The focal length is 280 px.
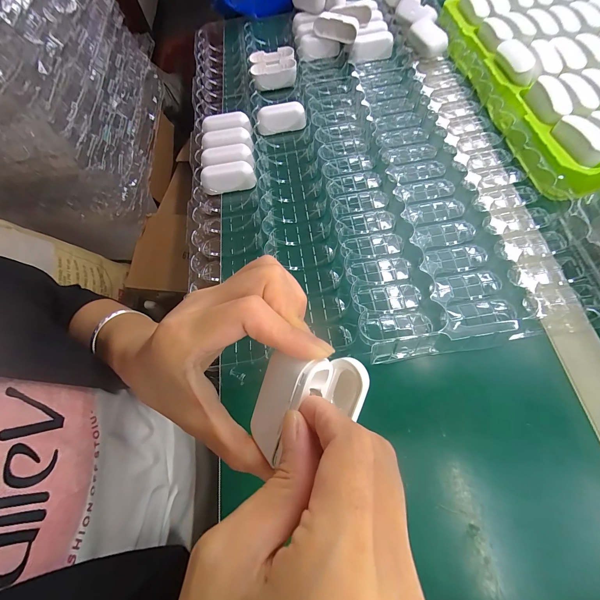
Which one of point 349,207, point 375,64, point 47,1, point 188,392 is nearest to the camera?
point 188,392

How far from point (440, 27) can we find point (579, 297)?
16.49 inches

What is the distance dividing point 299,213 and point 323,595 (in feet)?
1.02

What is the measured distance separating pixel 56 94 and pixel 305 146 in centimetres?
56.7

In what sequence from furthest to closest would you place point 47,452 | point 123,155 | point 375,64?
point 123,155, point 375,64, point 47,452

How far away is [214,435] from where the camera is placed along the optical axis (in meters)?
0.15

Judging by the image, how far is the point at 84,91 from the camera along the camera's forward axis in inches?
24.70

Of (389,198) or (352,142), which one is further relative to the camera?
(352,142)

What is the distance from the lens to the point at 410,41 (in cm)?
41.1

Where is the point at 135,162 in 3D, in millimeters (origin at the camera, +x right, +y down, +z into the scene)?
(-454, -378, 773)

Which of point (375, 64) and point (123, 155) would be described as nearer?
point (375, 64)

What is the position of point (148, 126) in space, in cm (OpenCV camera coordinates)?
(-45.6, -52.2, 84.7)

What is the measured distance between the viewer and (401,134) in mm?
364

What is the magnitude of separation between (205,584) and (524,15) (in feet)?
2.28

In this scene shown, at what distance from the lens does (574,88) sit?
13.67 inches

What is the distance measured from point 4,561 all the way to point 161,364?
131 millimetres

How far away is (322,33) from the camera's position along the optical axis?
420 mm

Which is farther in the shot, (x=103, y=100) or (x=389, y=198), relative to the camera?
(x=103, y=100)

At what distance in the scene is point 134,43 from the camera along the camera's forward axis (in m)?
0.88

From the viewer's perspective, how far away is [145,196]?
0.80 metres

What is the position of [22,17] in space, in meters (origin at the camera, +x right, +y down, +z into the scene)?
(-0.484, -0.492, 0.489)

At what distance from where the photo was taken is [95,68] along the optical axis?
647 mm

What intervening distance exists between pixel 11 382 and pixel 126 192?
70.9cm
